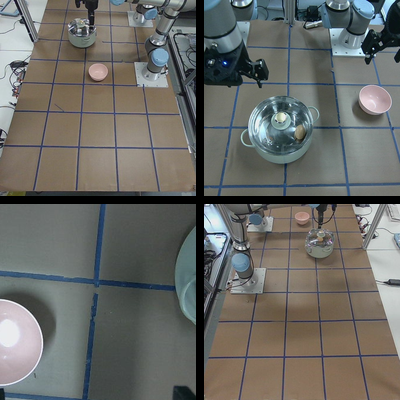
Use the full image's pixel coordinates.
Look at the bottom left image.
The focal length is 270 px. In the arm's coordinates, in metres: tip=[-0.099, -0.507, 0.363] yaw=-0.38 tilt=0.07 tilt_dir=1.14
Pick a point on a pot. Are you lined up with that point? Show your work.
Pot: pixel (188, 266)
Where the gripper would land: (72, 318)
Gap right in the picture ≈ 0.185 m
Gap up in the picture ≈ 0.091 m
Picture right, in the arm's axes = (cos(yaw), sin(yaw)) = (cos(-0.38), sin(-0.38)) = (0.929, -0.371)
Picture up, in the arm's axes = (-sin(yaw), cos(yaw)) = (0.371, 0.929)
Move = gap right × picture right + gap up × picture up = 0.185 × (0.929, -0.371) + 0.091 × (0.371, 0.929) = (0.206, 0.016) m
Target = tip + move = (-0.099, -0.507) + (0.206, 0.016) = (0.107, -0.491) m
Length of the move = √(0.206² + 0.016²) = 0.207 m
Lined up (within 0.02 m)? 0.207 ≥ 0.02, so no
